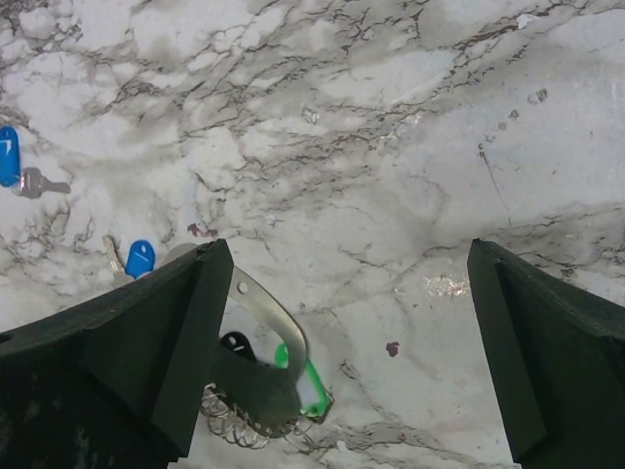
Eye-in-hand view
Hey, is the blue key at [6, 142] within 0.51 m of your fingertips right now?
yes

